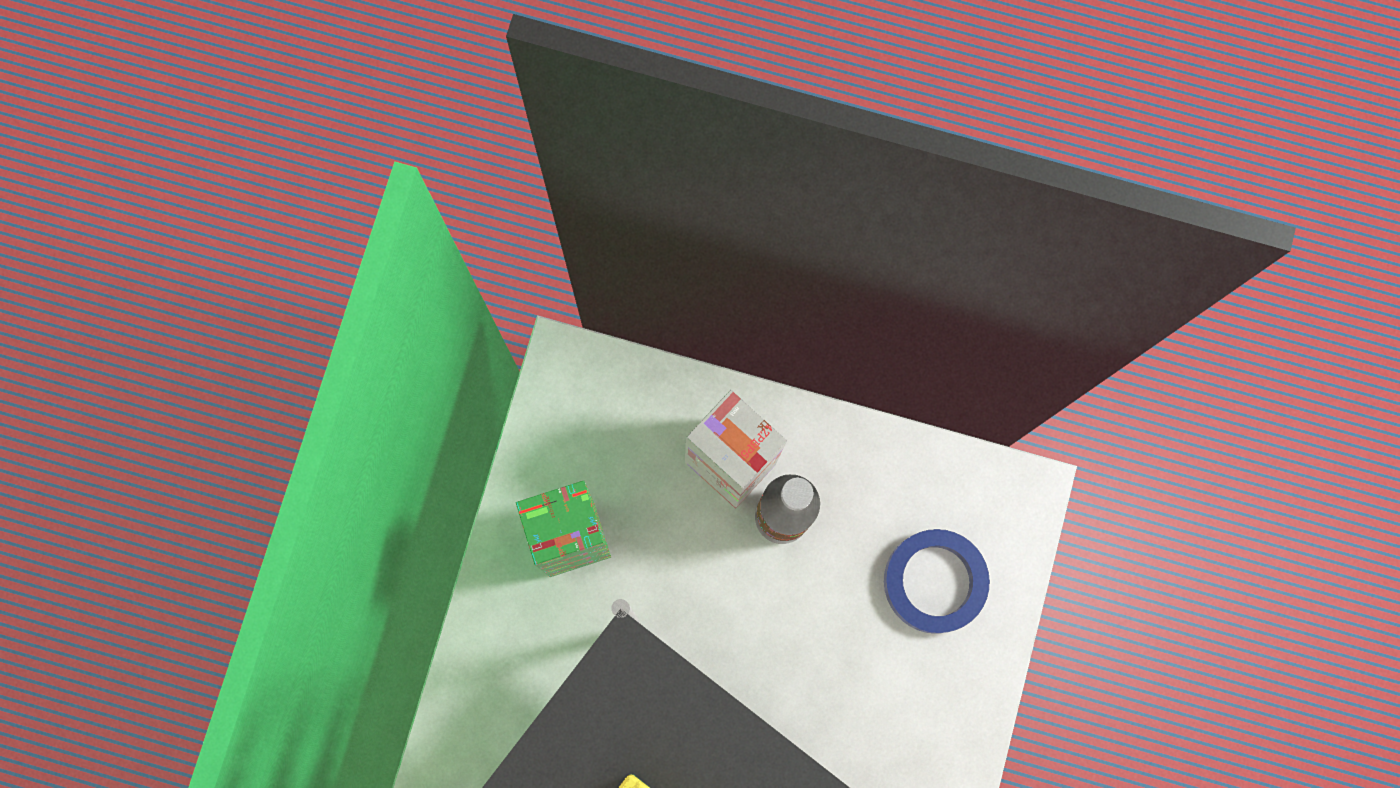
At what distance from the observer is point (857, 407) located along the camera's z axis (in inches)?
71.01

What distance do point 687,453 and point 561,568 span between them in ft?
0.59

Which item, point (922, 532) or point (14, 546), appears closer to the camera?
point (922, 532)

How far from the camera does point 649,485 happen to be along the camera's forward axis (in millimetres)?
1785

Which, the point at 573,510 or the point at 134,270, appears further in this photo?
the point at 134,270

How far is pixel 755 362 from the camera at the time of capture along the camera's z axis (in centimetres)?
226.8

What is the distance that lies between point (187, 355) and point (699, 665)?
1.29 metres

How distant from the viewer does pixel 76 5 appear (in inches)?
108.88

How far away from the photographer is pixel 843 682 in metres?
1.75

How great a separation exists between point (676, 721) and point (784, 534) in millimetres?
491

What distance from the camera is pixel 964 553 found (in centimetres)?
175.3

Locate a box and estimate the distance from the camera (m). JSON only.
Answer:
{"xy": [733, 448], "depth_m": 1.601}

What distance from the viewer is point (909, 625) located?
1756 mm

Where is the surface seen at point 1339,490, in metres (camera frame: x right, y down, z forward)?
(1.050, 0.158, 2.653)

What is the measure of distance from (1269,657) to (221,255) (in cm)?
183.8

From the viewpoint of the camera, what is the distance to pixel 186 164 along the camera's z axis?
107.07 inches

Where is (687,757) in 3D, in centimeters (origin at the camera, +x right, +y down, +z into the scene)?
(-0.9, 26.7, 118.8)

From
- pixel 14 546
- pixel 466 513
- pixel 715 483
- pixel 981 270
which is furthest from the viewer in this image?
pixel 14 546
